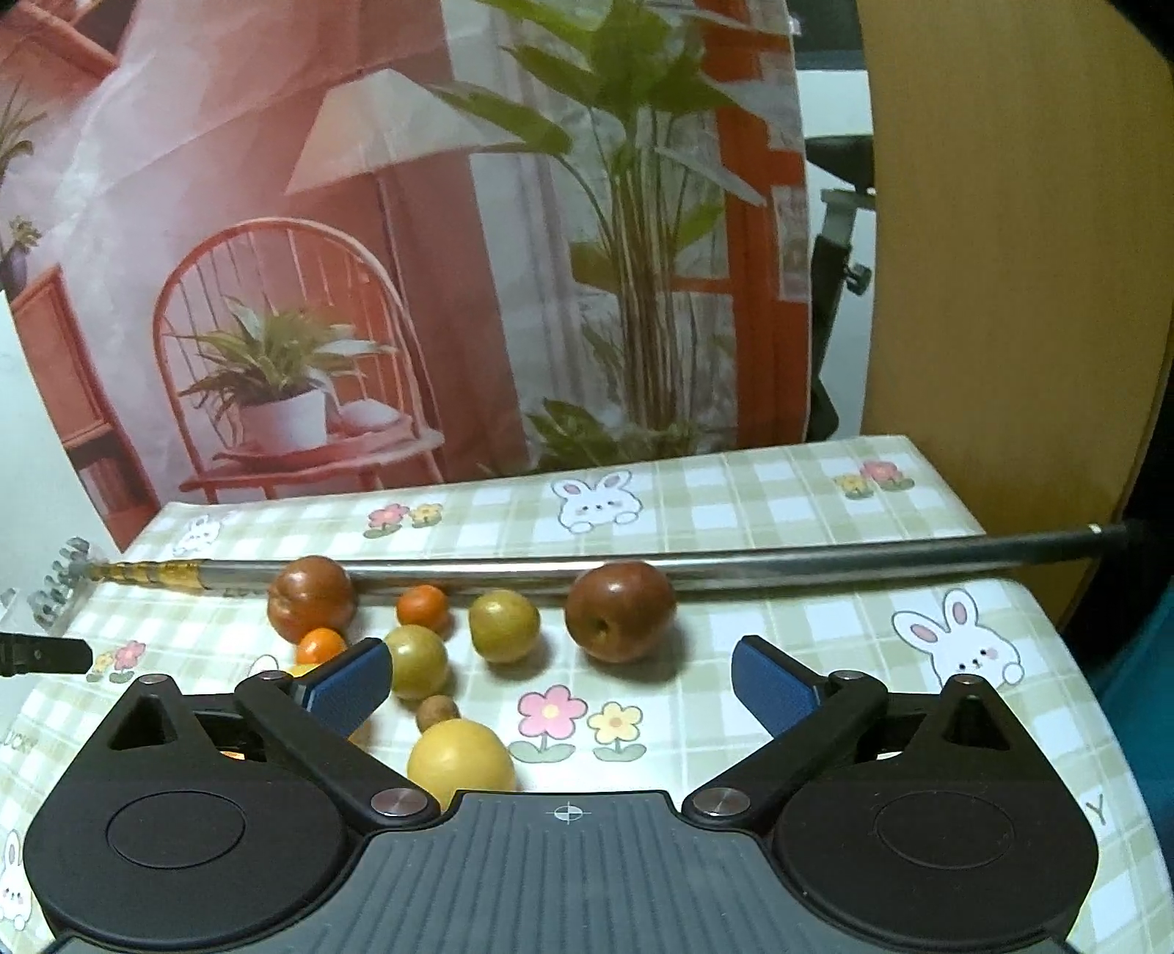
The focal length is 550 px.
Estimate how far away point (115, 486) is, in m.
0.734
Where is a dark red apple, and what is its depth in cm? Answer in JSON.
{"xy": [621, 607], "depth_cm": 30.6}
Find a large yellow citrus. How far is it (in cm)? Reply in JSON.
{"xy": [458, 753], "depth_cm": 24.4}
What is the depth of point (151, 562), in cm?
46.9
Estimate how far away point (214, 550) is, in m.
0.513
